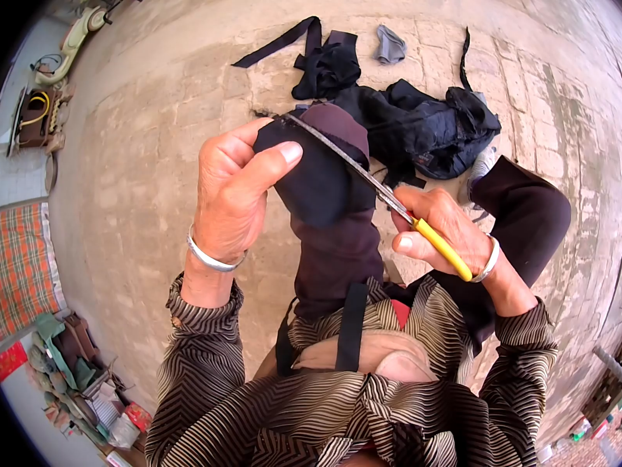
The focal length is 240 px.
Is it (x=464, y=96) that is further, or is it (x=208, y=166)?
(x=464, y=96)

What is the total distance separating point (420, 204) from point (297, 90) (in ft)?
2.223

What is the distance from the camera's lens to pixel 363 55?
0.644 m

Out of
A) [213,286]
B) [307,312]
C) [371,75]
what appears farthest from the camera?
[371,75]

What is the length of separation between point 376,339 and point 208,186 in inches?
11.50

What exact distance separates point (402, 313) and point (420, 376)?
102 mm

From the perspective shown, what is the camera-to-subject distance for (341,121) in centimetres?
30.0

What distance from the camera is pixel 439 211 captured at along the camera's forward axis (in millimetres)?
188

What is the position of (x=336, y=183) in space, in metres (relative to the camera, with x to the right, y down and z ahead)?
(0.019, -0.038, 0.179)

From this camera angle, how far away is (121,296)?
3.565ft

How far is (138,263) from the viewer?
3.220 feet

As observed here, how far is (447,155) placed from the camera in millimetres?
613

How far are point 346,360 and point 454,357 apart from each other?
0.583ft

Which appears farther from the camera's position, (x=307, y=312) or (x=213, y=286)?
(x=307, y=312)

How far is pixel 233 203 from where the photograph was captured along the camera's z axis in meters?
0.144

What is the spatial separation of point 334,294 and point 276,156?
264 millimetres

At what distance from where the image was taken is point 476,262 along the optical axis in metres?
0.186

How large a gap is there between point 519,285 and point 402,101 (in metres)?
0.593

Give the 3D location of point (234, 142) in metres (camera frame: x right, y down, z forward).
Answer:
(-0.053, -0.062, 0.150)

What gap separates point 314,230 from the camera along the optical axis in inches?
13.21

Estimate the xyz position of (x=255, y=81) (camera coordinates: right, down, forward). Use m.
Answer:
(-0.214, -0.551, 0.727)

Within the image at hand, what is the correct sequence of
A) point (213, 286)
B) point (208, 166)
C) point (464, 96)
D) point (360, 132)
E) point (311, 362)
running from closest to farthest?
point (208, 166) → point (213, 286) → point (360, 132) → point (311, 362) → point (464, 96)
